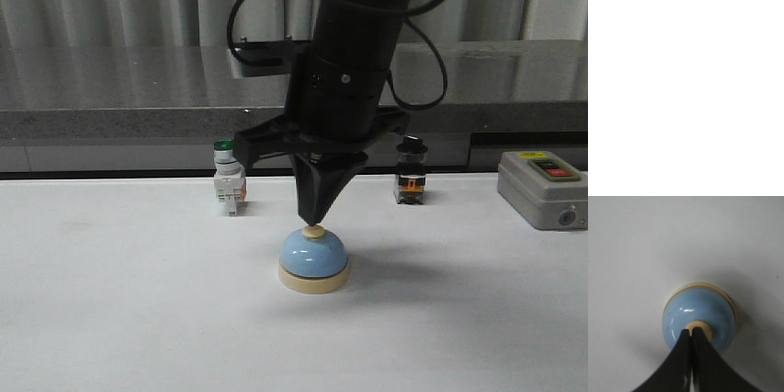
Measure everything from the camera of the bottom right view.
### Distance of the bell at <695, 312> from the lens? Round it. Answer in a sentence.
Looking through the camera, the bell at <695, 312> is about 0.15 m away.

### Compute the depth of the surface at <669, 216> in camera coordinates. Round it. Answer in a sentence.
In camera coordinates, the surface at <669, 216> has a depth of 0.18 m.

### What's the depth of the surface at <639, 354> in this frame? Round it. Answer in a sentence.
The z-distance from the camera to the surface at <639, 354> is 0.20 m.

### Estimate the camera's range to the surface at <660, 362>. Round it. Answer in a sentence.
The estimated depth of the surface at <660, 362> from the camera is 0.20 m.

